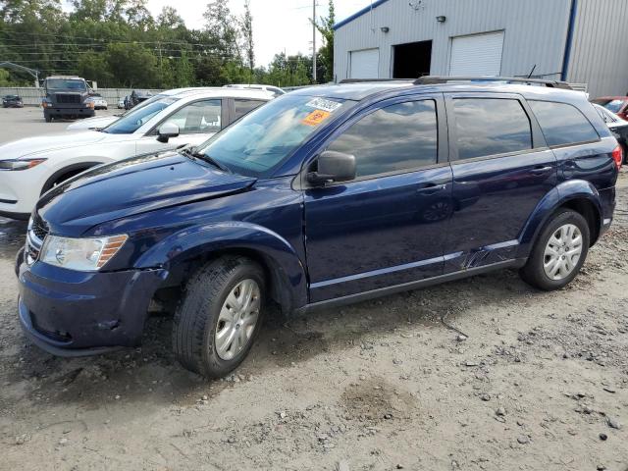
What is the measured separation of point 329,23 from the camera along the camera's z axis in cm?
3994

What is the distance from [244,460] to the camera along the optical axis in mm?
2424

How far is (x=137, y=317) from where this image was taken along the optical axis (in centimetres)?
273

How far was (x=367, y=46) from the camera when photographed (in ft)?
77.8

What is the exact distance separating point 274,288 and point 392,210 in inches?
37.4

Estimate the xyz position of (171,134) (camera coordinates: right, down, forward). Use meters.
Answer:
(-1.63, -1.15, 5.70)

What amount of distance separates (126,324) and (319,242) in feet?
4.06

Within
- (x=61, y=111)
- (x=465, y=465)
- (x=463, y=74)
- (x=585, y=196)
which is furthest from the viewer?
(x=61, y=111)

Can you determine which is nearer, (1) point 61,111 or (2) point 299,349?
(2) point 299,349

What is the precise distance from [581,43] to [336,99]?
15.6 meters

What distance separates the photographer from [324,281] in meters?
3.28

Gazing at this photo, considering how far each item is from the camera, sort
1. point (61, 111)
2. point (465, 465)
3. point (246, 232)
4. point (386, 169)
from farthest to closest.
point (61, 111), point (386, 169), point (246, 232), point (465, 465)

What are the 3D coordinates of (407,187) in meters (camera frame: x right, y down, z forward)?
(0.64, -0.33, 3.41)

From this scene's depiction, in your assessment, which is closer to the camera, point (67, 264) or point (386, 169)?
point (67, 264)

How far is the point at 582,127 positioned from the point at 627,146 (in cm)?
847

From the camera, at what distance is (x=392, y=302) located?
417 centimetres

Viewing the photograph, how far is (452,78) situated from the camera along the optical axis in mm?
3963

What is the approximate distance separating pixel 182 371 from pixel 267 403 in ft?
2.05

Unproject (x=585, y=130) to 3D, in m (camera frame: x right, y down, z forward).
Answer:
(2.38, -0.92, 4.36)

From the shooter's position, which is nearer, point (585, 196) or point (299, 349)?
point (299, 349)

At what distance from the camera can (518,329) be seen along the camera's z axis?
378cm

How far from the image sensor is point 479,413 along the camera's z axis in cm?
280

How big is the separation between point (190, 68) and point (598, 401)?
251ft
